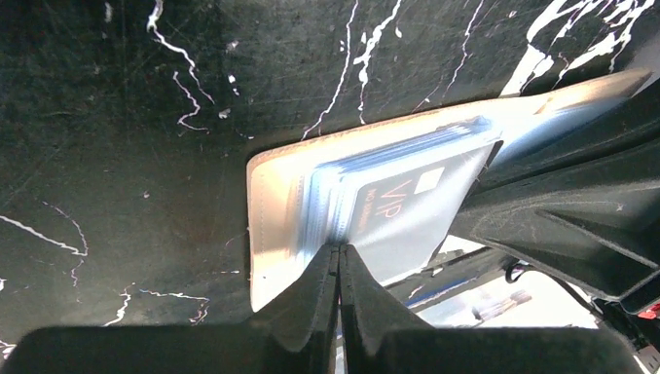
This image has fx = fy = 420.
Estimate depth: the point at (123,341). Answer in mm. That's 33 mm.
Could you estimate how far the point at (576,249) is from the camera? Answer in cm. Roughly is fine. That's 17 cm.
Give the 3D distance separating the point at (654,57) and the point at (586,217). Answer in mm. My estimate is 70 mm.
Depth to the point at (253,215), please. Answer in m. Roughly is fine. Looks like 0.12 m.
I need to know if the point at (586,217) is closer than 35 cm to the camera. Yes
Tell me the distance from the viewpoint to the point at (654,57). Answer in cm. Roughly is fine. The depth is 16 cm.
